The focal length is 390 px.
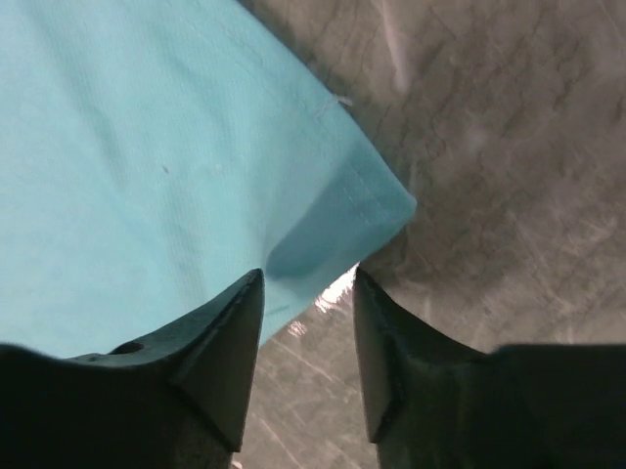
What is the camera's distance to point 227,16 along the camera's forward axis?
119mm

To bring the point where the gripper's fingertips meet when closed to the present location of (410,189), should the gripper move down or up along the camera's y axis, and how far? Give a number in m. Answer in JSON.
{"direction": "up", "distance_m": 0.033}

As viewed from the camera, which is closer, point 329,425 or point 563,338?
point 563,338

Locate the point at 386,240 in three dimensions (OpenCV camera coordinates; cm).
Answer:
(2.4, 0.3, 13.9)

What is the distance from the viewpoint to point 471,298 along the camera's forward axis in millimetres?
141

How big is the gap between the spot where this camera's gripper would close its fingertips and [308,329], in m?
0.033

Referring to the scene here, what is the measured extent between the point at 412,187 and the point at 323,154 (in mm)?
32

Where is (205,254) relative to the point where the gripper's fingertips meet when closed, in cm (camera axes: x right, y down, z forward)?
(-4.4, -0.9, 1.7)

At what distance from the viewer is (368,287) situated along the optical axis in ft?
0.396

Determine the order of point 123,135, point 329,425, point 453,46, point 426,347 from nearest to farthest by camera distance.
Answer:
point 426,347 → point 453,46 → point 123,135 → point 329,425

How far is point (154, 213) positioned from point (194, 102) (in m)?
0.055

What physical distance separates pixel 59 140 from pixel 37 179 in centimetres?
2.8

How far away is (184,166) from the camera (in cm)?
14.9

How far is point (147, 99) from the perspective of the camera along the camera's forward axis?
140 mm

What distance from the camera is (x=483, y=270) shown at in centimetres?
13.4

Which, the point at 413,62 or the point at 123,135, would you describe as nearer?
the point at 413,62

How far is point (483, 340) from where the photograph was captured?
0.148m

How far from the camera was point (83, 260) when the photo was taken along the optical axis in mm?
192

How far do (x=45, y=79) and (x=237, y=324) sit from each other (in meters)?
0.129

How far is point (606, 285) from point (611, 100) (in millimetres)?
60

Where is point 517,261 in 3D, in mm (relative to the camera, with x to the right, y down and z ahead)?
(67, 10, 130)

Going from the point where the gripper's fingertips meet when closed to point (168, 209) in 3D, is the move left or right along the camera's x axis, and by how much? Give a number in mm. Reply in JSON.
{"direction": "left", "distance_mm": 58}

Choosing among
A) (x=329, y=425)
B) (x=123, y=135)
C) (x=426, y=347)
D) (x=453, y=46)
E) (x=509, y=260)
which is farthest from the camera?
(x=329, y=425)

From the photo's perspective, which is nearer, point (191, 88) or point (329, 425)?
point (191, 88)

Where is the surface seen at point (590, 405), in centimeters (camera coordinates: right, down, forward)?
(2.2, 1.4, 3.0)

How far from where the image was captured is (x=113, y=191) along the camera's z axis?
0.541 ft

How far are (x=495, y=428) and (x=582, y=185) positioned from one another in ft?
0.345
